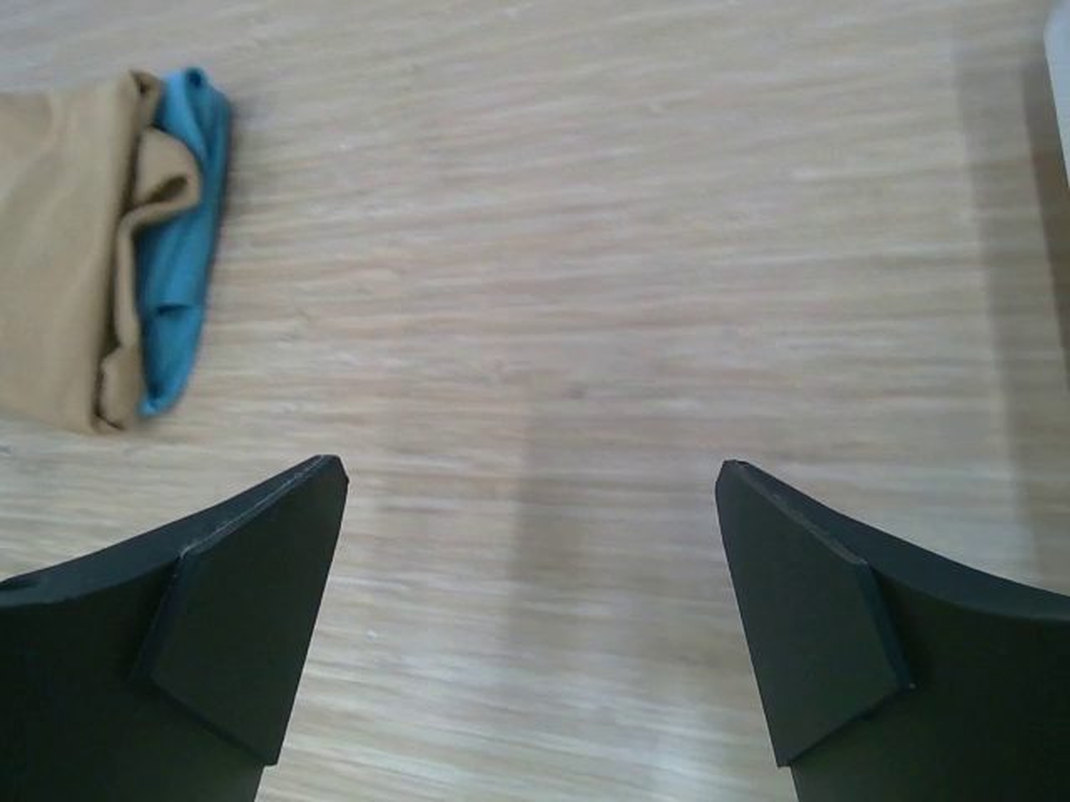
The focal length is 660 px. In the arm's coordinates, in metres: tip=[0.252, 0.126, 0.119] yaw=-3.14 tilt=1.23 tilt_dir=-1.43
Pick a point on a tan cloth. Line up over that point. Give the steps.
Tan cloth: pixel (87, 174)
Going straight down, the gripper lands at: (625, 531)
Gap right in the image ≈ -0.243 m
Gap up in the image ≈ 0.171 m
Image right, in the arm's axes = (cos(yaw), sin(yaw)) = (cos(-3.14), sin(-3.14)) = (-1.000, -0.002)
Image up, in the arm's axes = (-sin(yaw), cos(yaw)) = (0.002, -1.000)
Move = gap right × image right + gap up × image up = -0.243 × (-1.000, -0.002) + 0.171 × (0.002, -1.000) = (0.243, -0.171) m
Goal = tip + move = (0.252, 0.126) + (0.243, -0.171) = (0.495, -0.045) m
Length of the move = √(0.243² + (-0.171)²) = 0.297 m
Lined up already (within 0.02 m)? 0.297 ≥ 0.02, so no
